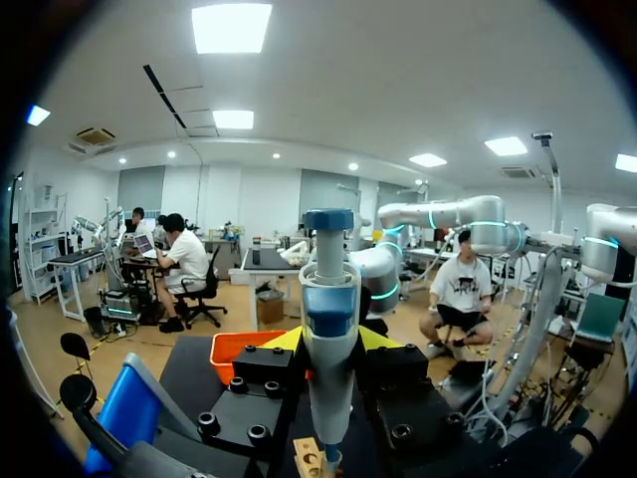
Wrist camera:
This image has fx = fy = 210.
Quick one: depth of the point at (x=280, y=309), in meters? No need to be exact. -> 2.37 m.
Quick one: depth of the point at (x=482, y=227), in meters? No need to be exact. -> 0.51 m.
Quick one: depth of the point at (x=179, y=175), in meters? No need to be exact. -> 4.11 m.
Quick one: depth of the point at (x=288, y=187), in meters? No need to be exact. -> 5.25 m.
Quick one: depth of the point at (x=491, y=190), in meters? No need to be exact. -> 4.70 m.
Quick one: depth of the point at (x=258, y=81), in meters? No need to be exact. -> 1.61 m.
